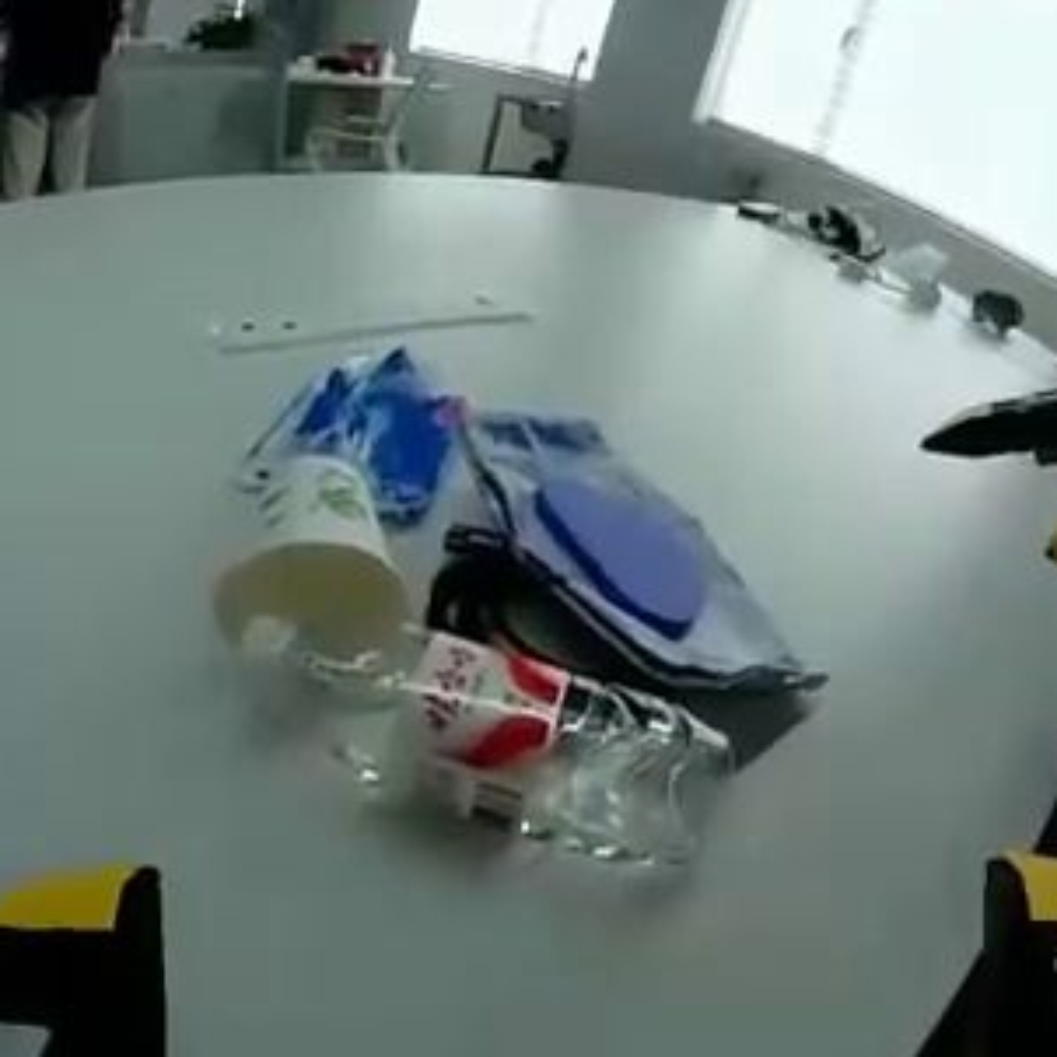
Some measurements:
Q: If the picture were flipped upside down, would the paper cup be above the plastic bottle at pixel x=491, y=733?
A: no
Q: To nest the paper cup onto the plastic bottle at pixel x=491, y=733, which horizontal direction must the paper cup move as the camera sees it: left or right?
A: right
Q: If this photo were flipped top to bottom, would the paper cup appear to the left or right of the plastic bottle at pixel x=491, y=733?
A: left
